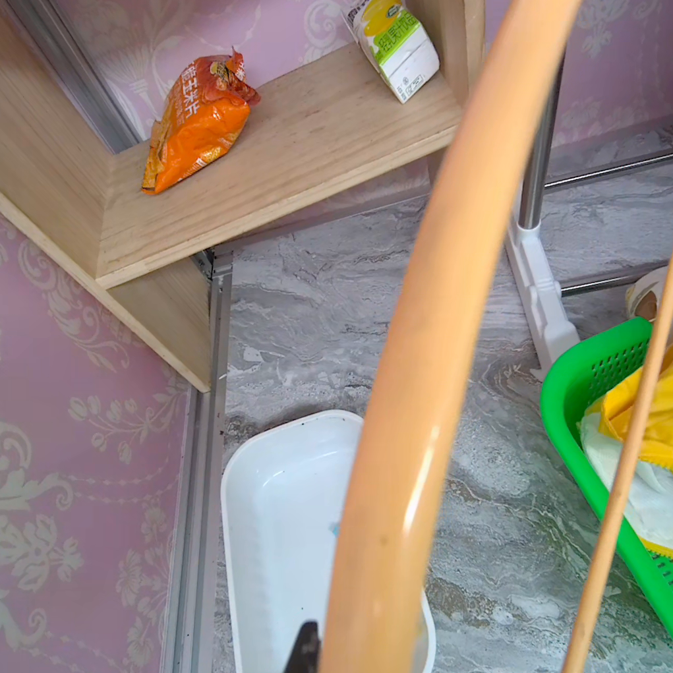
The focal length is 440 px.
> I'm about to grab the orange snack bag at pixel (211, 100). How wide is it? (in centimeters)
Maybe 7.6 centimeters.
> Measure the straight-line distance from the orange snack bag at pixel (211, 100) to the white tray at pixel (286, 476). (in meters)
About 0.357 meters, straight-line.
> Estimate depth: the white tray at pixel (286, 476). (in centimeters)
Its depth is about 49.7 centimeters.
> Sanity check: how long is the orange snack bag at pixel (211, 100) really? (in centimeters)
15.9 centimeters end to end.
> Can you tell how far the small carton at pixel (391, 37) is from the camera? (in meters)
Depth: 0.377 meters.
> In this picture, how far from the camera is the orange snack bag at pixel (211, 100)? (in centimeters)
It's 40.9 centimeters away.
